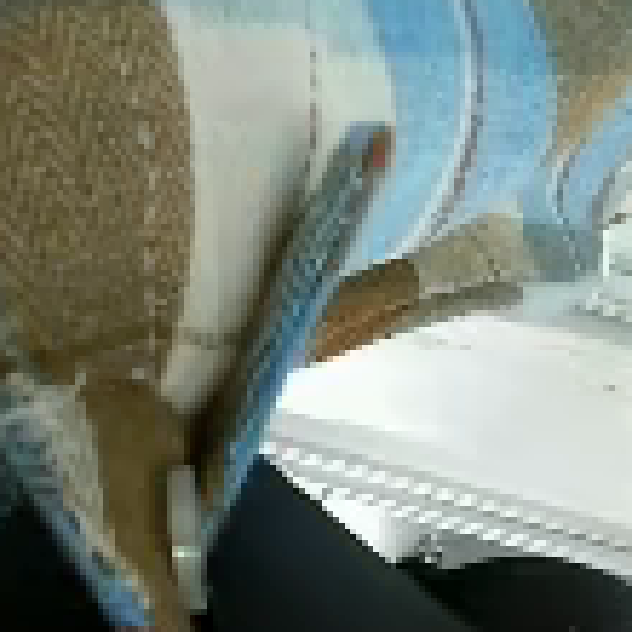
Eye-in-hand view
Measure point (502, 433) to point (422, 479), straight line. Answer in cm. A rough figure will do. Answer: 3 centimetres
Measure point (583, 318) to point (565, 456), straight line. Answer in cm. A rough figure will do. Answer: 6 centimetres
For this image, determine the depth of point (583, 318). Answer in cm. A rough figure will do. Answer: 44 centimetres
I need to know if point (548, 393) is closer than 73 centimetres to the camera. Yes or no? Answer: yes
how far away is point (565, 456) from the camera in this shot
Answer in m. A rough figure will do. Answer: 0.47 metres
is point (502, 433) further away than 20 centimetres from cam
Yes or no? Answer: yes
